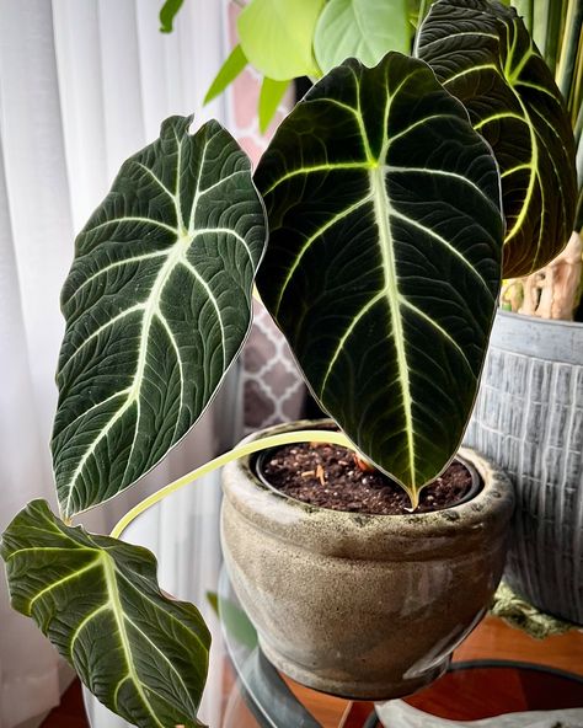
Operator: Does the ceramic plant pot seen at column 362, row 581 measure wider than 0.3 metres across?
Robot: no
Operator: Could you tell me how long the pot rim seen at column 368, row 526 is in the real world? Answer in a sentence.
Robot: I'd say 0.149 metres.
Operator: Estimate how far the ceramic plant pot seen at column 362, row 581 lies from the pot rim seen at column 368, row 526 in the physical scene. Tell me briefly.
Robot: Approximately 0.030 metres.
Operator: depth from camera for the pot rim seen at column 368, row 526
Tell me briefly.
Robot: Somewhere near 0.578 metres.
